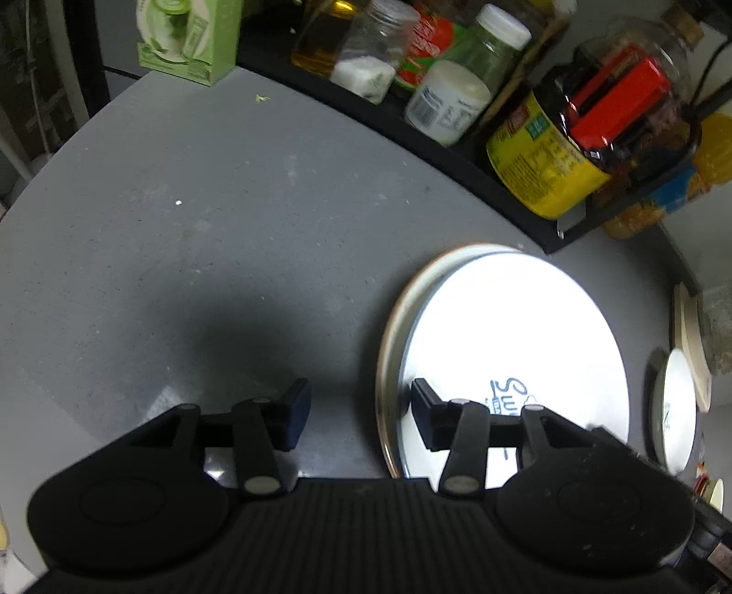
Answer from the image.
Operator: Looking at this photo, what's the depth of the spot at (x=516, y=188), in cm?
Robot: Roughly 25cm.
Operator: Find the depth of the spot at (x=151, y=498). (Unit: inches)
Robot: Somewhere near 2in.
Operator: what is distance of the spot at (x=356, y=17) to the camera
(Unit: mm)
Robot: It's 186mm away.
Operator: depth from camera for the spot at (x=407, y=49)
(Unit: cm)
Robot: Depth: 21cm.
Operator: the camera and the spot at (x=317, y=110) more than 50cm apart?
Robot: No
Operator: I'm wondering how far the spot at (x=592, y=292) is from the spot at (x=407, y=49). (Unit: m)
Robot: Straight line: 0.29m.
